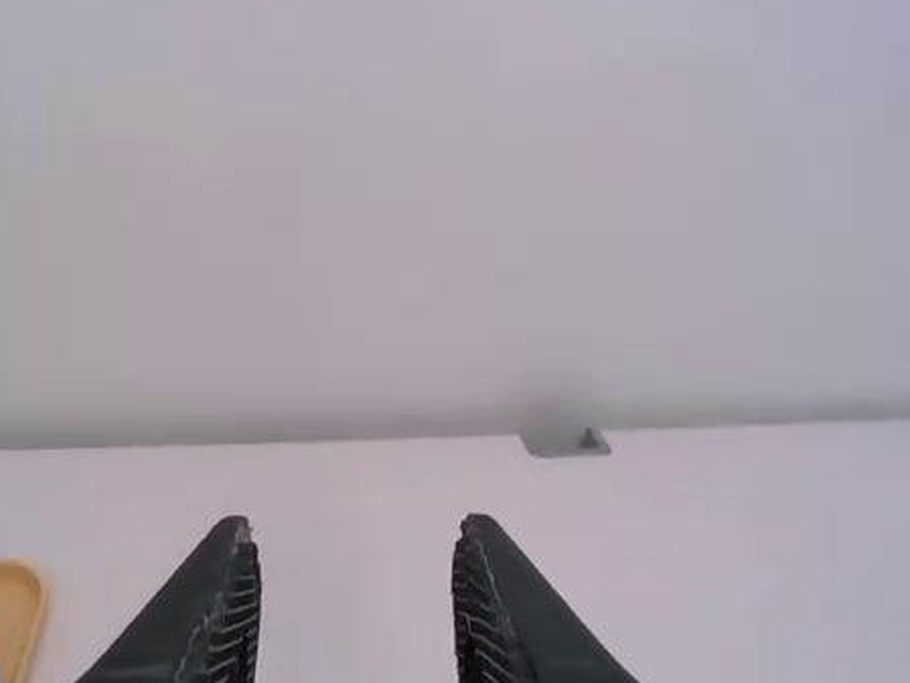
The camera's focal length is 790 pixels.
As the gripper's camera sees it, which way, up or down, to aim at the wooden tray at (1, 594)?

Down

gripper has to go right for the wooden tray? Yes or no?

No

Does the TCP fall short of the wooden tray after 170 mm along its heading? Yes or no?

Yes

